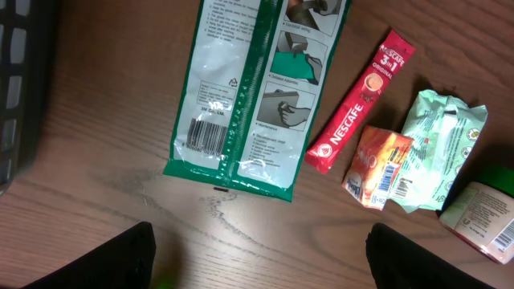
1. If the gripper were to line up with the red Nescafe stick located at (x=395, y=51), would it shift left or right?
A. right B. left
A
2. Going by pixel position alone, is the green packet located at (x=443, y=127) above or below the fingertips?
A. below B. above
B
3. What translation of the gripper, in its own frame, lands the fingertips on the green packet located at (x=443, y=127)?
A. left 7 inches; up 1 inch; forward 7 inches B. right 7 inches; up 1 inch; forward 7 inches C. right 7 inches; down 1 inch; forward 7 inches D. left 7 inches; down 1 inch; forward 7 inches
C
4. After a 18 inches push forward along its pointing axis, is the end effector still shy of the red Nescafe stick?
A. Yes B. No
B
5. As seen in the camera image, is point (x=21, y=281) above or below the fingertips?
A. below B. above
A
